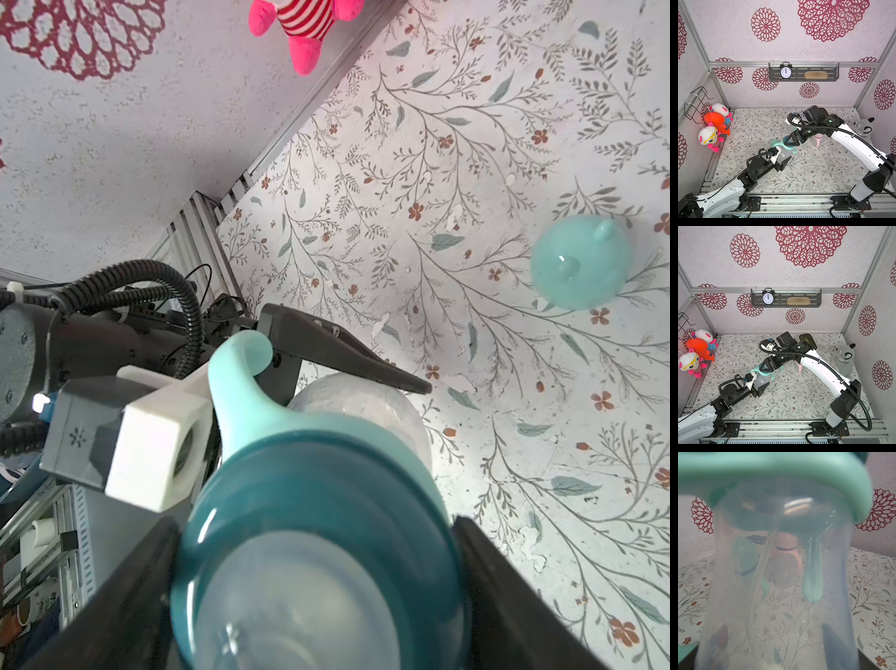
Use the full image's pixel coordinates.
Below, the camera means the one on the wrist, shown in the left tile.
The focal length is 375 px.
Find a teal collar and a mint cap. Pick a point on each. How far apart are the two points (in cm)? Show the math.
Teal collar: pixel (305, 482), depth ≈ 7.6 cm
Mint cap: pixel (581, 265), depth ≈ 27.3 cm
Offset in the image plane ≈ 20.9 cm
Depth offset = 27.3 - 7.6 = 19.7 cm
Distance = √(offset in the image plane² + depth offset²) = √(20.9² + 19.7²) = 28.7 cm
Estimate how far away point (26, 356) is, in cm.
18.4
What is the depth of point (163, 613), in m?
0.085
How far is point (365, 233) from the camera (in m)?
0.443
